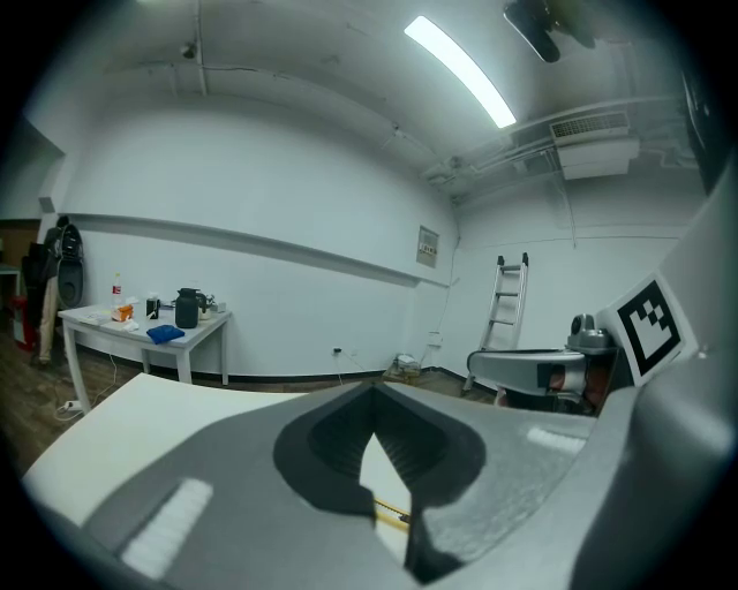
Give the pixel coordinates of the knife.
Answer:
[390, 515]

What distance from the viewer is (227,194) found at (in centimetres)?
116.8

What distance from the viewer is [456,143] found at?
4.948ft

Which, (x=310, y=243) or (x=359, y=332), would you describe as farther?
(x=359, y=332)

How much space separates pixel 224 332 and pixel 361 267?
5.017ft

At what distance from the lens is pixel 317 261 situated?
1.72m

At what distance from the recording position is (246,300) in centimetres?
141.3

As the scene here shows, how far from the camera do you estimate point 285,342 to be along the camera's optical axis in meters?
1.61

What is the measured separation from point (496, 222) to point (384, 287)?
6.023ft

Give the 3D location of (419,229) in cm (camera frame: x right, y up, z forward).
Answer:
(64.7, 86.8, 219.7)

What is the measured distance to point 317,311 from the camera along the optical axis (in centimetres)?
175.0

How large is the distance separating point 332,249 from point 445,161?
1800mm

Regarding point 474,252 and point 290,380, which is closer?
point 290,380

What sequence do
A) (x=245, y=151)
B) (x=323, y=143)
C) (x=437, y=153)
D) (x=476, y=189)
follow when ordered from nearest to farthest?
(x=245, y=151), (x=323, y=143), (x=437, y=153), (x=476, y=189)

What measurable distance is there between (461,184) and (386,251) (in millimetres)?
1632

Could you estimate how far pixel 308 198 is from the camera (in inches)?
60.01

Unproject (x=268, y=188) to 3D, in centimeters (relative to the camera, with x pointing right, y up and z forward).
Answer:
(-95.4, 99.4, 133.6)

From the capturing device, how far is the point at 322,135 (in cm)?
148.5
